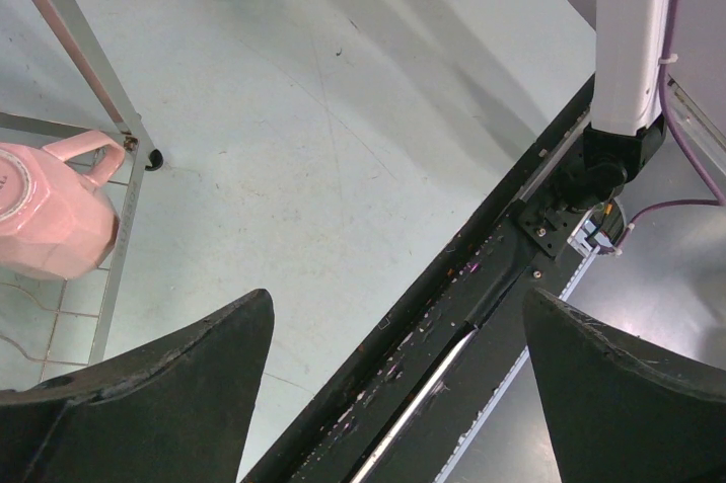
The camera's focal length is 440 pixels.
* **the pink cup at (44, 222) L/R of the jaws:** left
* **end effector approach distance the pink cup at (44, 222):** 3.9 inches
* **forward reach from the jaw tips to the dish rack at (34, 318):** 4.3 inches
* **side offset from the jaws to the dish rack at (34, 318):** 12.4 inches left
